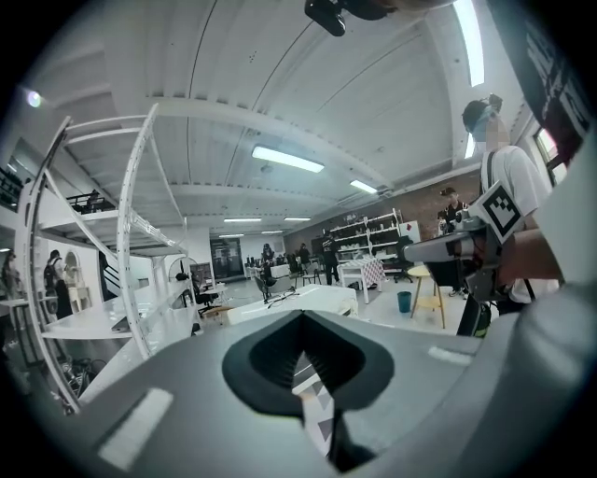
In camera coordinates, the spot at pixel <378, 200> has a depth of 439.8 cm.
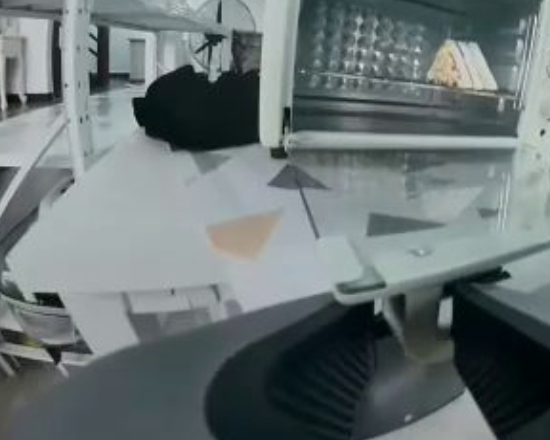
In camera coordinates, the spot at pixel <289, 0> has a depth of 20.6 cm.
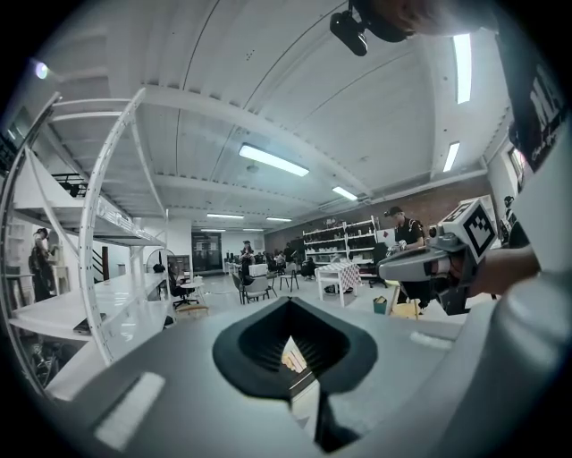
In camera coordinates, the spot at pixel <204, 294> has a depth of 346.8 cm.
